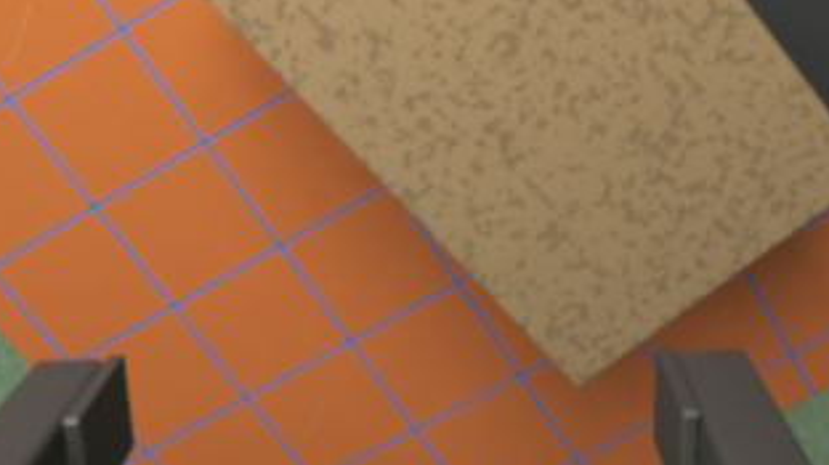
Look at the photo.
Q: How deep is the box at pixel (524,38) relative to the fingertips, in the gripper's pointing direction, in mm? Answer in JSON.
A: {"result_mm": 162}
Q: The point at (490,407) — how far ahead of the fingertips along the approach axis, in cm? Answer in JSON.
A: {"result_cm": 26.3}
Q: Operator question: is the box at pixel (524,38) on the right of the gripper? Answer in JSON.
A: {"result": true}
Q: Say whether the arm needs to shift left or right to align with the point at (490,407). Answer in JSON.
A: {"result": "right"}
